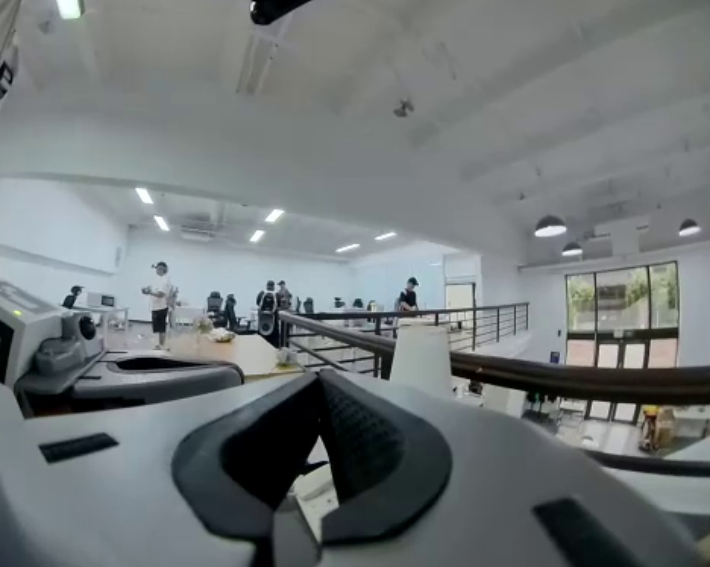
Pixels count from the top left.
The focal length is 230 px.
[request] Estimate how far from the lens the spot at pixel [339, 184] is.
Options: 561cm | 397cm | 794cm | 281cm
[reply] 281cm
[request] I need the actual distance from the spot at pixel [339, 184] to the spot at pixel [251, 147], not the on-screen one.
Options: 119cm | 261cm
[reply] 119cm
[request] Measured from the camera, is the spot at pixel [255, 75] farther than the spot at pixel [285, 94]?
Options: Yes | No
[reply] No
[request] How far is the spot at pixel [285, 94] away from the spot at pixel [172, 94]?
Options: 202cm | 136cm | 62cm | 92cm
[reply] 136cm
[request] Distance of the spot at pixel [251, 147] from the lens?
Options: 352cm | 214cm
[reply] 214cm
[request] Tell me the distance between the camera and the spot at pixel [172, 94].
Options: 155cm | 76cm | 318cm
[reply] 155cm
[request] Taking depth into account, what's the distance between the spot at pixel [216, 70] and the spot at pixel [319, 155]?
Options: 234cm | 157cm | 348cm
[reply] 157cm
